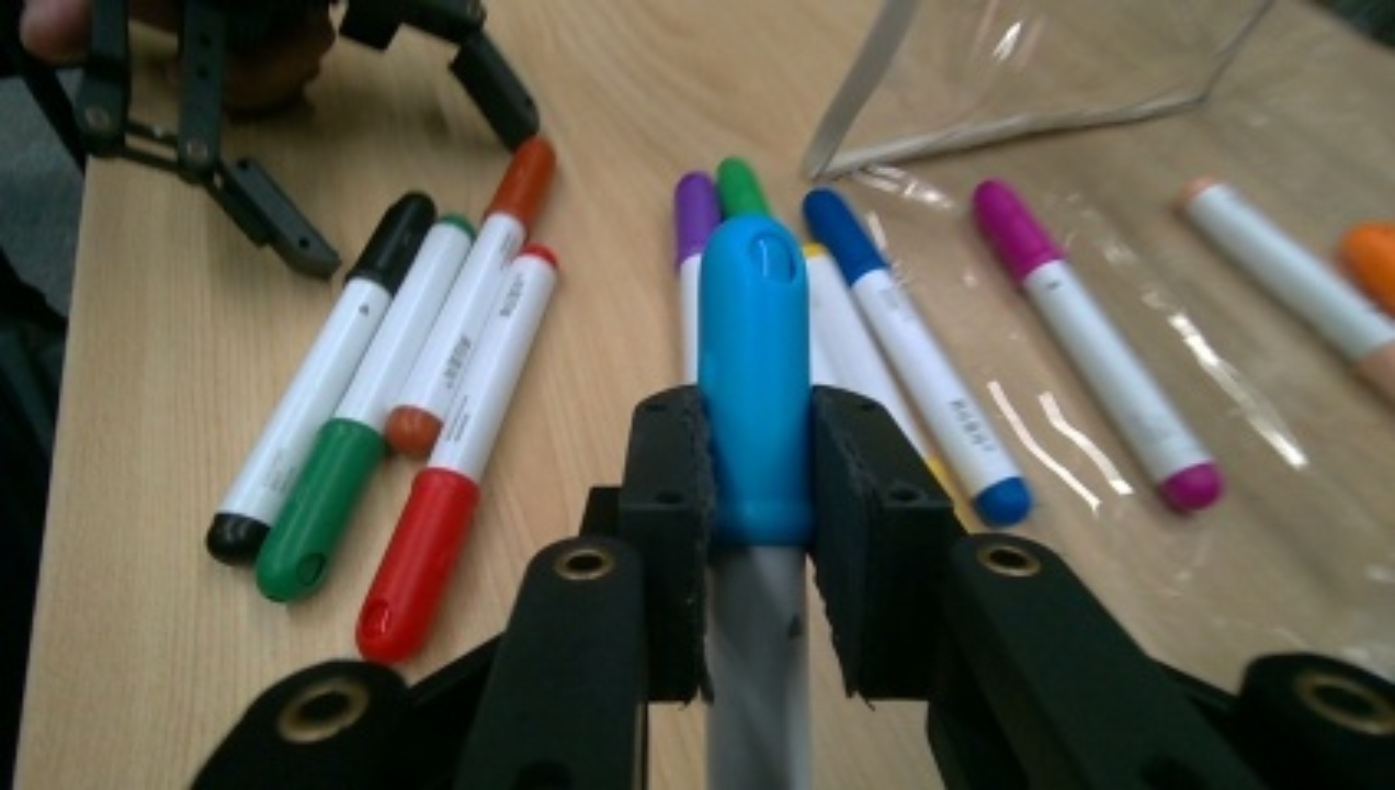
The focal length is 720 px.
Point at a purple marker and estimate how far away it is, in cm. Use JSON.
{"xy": [1176, 459], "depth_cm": 20.0}
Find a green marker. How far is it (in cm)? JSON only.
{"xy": [350, 446], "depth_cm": 18.7}
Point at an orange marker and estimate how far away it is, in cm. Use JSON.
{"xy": [439, 370], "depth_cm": 20.4}
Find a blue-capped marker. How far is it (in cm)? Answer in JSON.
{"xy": [962, 426], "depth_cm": 20.0}
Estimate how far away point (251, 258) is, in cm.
24.5
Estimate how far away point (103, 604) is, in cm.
17.5
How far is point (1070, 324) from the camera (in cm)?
22.8
